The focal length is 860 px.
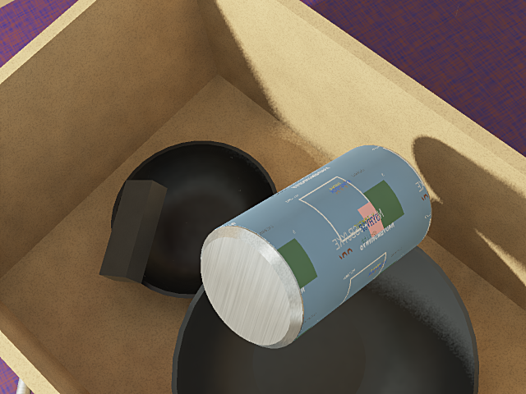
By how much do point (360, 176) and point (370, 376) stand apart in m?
0.18

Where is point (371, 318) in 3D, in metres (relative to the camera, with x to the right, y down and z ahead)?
(0.072, 0.080, 0.572)

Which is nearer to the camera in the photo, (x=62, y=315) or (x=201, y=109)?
(x=62, y=315)

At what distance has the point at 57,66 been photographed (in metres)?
0.54

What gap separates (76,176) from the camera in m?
0.63

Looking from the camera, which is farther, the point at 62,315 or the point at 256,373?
the point at 62,315

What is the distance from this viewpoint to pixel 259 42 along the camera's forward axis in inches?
22.88

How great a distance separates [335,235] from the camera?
16.42 inches

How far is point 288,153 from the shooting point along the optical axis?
658mm

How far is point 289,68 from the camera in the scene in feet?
1.89

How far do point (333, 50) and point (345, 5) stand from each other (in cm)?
22.0

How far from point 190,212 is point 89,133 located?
0.09 metres

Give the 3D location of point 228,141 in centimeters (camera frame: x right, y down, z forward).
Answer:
(-2.7, -4.3, 66.8)

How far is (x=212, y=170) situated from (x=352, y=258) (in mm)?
244

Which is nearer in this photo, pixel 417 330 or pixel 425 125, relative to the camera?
pixel 425 125

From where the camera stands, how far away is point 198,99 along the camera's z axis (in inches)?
27.04

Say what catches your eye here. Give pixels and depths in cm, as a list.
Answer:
- block (133, 231): 58.6 cm

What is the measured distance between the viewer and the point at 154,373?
598 mm
